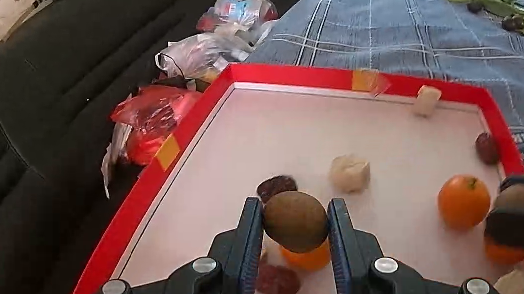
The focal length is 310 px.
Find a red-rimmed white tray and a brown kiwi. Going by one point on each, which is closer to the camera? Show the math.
Red-rimmed white tray: pixel (363, 79), depth ≈ 27.6 cm
Brown kiwi: pixel (296, 222), depth ≈ 10.7 cm
Comparison: 10.7 < 27.6
Closer: brown kiwi
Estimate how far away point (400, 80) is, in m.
0.27
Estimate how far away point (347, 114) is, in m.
0.27
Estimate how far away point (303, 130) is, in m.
0.26
